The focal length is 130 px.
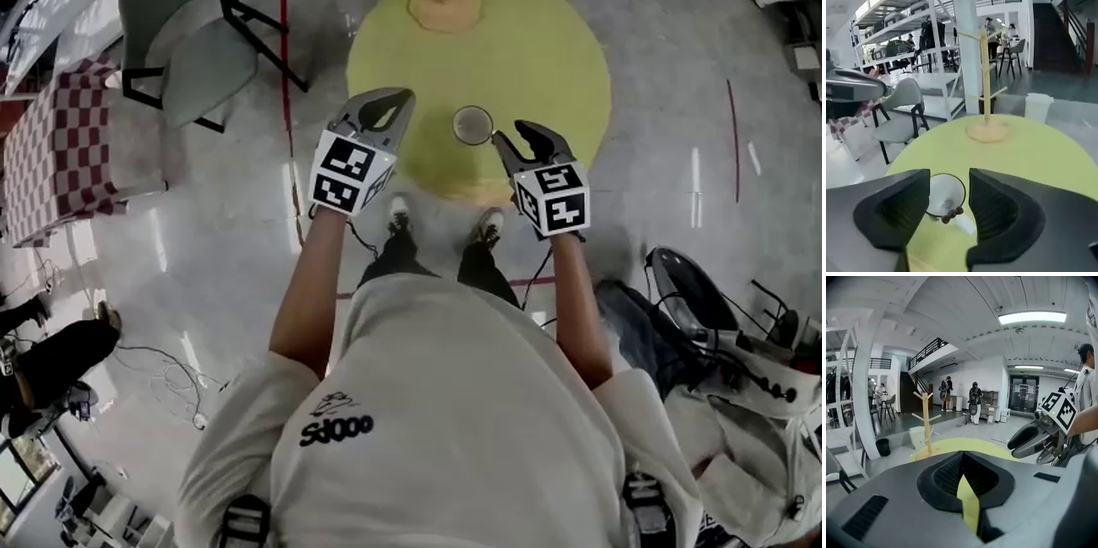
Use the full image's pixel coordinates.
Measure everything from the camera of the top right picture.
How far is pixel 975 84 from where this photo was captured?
169.1cm

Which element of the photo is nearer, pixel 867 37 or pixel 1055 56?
pixel 867 37

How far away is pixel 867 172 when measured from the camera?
1234mm

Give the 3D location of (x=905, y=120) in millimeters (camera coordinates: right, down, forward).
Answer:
(-552, -139, 1180)

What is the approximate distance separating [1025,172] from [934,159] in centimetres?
26.2

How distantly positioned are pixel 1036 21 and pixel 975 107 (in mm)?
2688

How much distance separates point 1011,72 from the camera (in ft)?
9.079

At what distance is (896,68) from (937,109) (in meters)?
3.052

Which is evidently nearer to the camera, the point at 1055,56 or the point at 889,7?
the point at 889,7

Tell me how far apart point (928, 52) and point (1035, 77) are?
7.359 feet

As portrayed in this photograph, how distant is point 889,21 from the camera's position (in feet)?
3.865

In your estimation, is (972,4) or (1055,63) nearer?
(972,4)

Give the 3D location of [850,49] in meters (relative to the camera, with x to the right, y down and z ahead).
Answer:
(-4.385, -3.119, 3.113)

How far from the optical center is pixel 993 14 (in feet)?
14.303

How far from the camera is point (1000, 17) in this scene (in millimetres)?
4407

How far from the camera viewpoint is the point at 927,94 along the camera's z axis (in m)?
2.444

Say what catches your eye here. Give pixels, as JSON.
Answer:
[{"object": "dark knob", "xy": [950, 213]}]

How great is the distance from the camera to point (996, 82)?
7.289 feet
